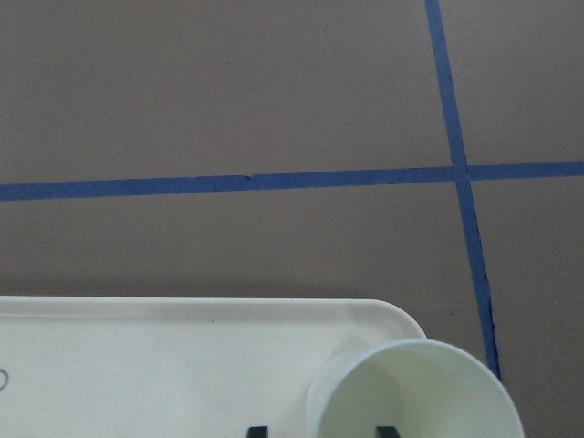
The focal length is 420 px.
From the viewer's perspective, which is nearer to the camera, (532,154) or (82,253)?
(82,253)

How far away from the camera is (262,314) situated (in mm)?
231

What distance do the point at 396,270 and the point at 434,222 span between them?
0.039 meters

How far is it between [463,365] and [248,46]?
0.718 ft

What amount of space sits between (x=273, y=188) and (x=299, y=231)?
1.18 inches

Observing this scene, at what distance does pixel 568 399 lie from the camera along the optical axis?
9.50 inches

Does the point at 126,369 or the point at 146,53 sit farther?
the point at 146,53

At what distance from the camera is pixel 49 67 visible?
0.253 metres

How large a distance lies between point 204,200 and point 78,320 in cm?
9.2

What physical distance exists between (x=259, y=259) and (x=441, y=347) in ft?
0.357

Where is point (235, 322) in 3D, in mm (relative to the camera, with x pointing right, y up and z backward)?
(-31, -55, -231)

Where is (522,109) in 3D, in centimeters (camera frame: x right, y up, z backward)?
(15.3, 7.4, -28.1)

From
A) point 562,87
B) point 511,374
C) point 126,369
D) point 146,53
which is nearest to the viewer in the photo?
point 126,369

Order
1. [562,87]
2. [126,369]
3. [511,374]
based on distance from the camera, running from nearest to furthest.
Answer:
1. [126,369]
2. [511,374]
3. [562,87]

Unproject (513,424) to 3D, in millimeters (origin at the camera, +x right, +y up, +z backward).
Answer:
(86, -79, -164)

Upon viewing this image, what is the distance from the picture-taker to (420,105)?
0.899ft

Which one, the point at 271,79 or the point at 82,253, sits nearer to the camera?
the point at 82,253

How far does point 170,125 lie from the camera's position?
0.253 m

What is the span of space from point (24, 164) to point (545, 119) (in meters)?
0.325

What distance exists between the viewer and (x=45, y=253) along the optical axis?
230mm

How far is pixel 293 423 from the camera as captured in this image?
223 mm

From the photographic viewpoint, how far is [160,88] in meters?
0.258

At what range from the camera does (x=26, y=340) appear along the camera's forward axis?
0.217 metres
